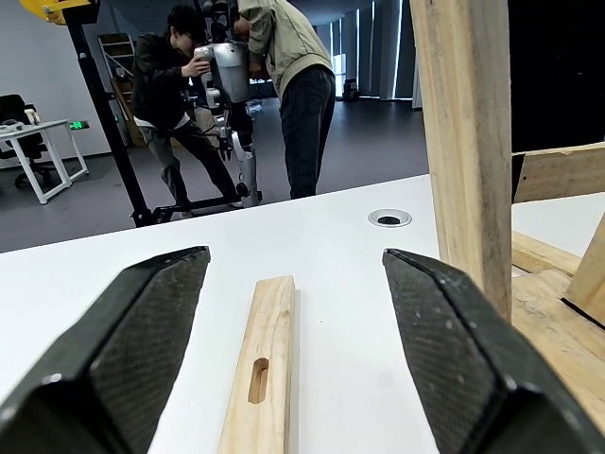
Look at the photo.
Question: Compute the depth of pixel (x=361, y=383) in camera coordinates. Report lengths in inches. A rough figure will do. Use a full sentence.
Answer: From where the picture was taken, pixel (x=361, y=383) is about 8 in away.

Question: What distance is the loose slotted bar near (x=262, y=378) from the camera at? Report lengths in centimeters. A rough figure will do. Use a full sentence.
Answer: The range from the camera to the loose slotted bar near (x=262, y=378) is 19 cm.

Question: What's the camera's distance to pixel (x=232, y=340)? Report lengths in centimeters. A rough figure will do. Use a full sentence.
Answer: The depth of pixel (x=232, y=340) is 24 cm.

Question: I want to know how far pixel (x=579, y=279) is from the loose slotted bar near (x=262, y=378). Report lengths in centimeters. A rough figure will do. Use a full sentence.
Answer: Measured point to point, pixel (x=579, y=279) and the loose slotted bar near (x=262, y=378) are 23 cm apart.

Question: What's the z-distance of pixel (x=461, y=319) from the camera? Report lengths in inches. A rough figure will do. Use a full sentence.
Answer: Pixel (x=461, y=319) sits 2 in from the camera.

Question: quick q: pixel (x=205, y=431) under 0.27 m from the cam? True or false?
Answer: True

